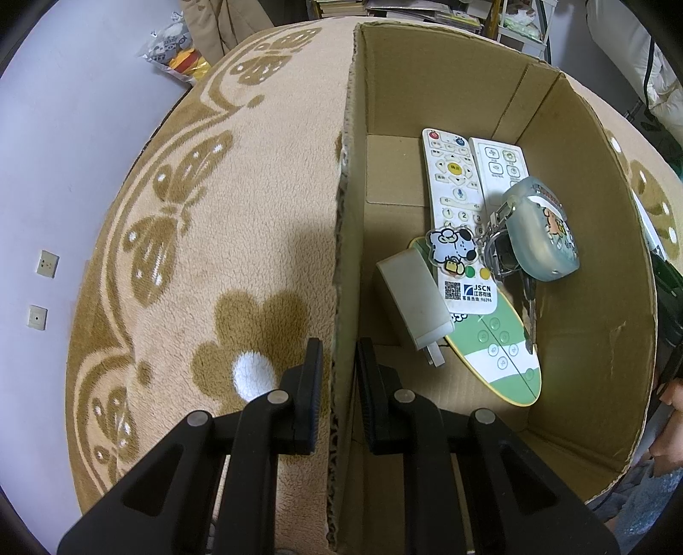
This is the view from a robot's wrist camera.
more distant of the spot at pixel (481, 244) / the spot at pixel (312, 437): the spot at pixel (481, 244)
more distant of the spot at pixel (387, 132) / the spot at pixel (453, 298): the spot at pixel (387, 132)
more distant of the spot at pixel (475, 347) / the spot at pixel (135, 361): the spot at pixel (135, 361)
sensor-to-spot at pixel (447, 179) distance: 0.163 metres
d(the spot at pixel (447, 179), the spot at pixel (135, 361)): 0.306 metres
